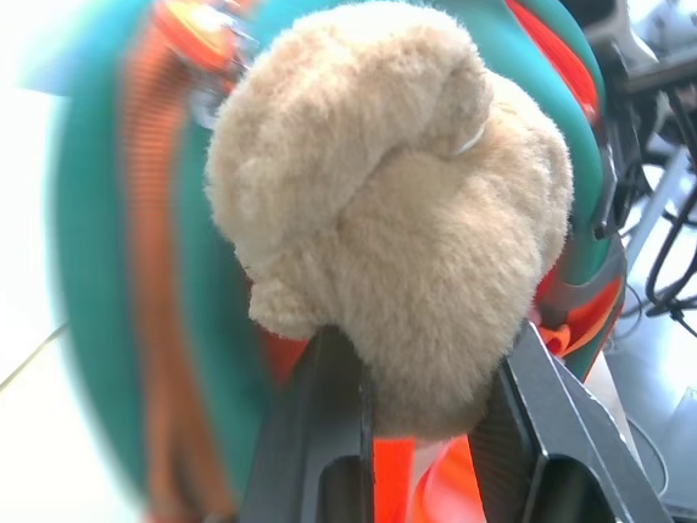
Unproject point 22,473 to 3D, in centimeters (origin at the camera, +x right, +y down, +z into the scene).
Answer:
(-18.9, 12.3, 27.5)

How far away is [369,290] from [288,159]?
0.02m

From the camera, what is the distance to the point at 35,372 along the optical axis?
331 millimetres

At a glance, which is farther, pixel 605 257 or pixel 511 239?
pixel 605 257

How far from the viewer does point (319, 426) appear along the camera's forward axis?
0.06 meters

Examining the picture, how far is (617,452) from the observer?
6.0cm

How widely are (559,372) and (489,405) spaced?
11 mm

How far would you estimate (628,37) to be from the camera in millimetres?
189

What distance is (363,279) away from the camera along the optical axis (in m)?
0.07

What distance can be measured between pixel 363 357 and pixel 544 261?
0.04 m

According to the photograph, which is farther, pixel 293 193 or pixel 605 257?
pixel 605 257

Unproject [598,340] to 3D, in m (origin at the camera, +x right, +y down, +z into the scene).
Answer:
(0.112, 0.036, 0.211)

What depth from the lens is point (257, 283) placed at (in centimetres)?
7.6

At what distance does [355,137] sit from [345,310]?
0.080ft

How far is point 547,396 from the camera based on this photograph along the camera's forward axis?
0.06 m

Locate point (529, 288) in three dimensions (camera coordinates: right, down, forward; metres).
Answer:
(0.027, 0.004, 0.072)

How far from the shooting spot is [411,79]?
6.3cm

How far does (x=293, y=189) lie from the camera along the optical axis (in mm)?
64

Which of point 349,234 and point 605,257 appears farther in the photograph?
point 605,257
